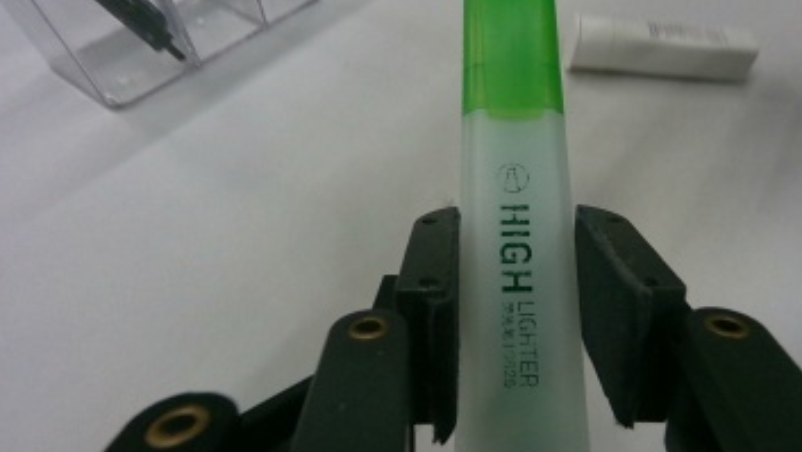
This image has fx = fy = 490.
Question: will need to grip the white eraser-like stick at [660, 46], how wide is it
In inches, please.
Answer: 0.9

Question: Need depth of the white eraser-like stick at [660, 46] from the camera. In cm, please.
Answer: 22.7

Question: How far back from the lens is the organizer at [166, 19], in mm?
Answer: 213

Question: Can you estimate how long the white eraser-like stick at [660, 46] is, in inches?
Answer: 3.3

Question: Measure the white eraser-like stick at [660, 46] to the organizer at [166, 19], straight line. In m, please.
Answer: 0.221

